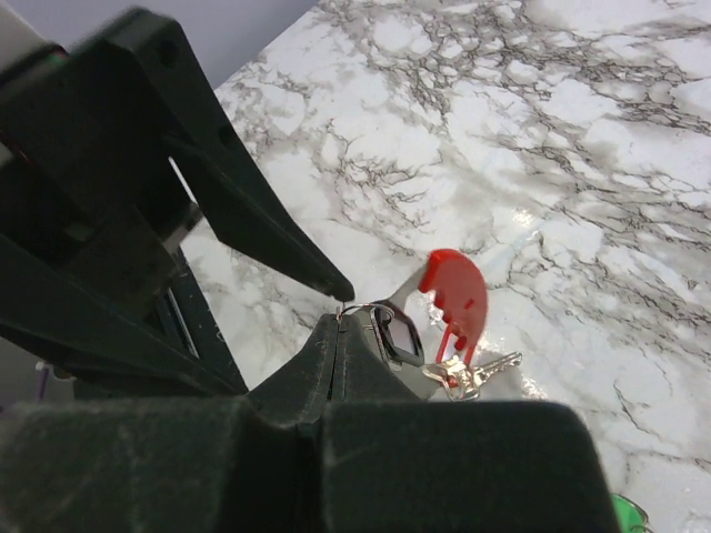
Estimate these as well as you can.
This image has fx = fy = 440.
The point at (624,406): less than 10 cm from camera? No
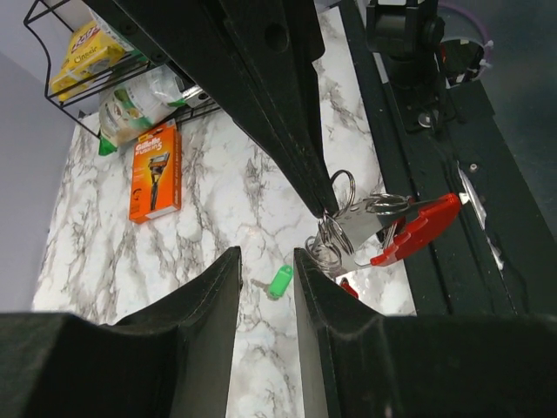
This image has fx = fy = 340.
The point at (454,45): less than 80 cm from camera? Yes
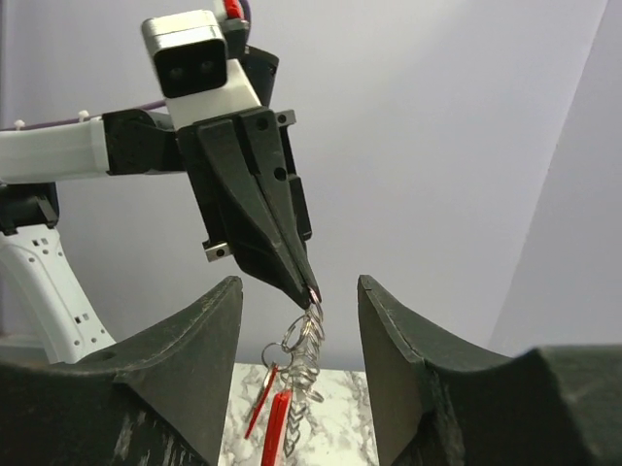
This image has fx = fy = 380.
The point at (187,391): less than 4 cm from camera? No
